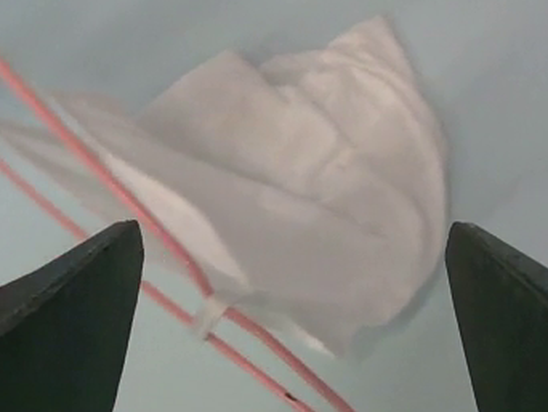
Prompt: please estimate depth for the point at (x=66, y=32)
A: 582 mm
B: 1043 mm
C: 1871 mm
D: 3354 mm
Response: A

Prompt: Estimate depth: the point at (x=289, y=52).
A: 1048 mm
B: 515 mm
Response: B

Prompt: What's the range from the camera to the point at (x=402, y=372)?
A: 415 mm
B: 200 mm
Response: A

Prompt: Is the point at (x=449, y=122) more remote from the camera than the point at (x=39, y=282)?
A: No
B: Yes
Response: B

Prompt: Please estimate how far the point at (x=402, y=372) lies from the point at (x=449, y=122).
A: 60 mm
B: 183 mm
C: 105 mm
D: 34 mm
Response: B

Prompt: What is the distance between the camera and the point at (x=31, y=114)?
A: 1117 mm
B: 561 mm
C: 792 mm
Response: B

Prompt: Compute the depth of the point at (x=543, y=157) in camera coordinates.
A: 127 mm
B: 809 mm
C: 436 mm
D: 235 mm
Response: C

